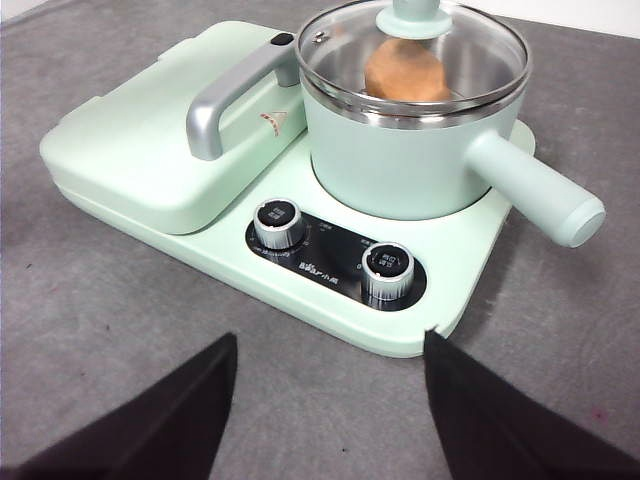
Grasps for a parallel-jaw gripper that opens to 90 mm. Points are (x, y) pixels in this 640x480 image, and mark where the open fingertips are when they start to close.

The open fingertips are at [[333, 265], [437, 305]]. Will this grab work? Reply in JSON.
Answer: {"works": true}

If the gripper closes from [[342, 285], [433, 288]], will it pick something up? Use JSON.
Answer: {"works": true}

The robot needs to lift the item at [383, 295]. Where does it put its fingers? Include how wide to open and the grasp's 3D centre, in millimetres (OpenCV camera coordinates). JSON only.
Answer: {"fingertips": [[344, 271], [431, 279]], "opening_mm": 56, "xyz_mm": [39, 24, 292]}

